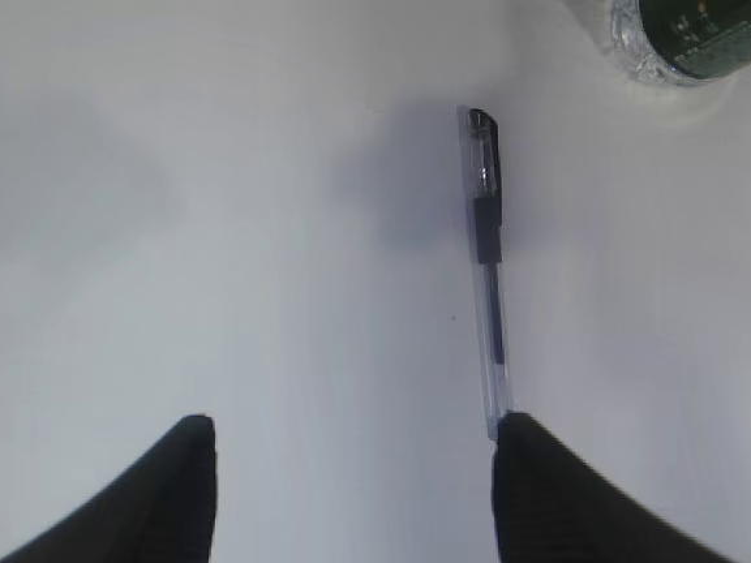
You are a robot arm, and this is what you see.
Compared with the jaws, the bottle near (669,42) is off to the right.
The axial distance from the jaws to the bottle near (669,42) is 178 mm.
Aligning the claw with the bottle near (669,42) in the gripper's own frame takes 127 mm to the right and 73 mm up.
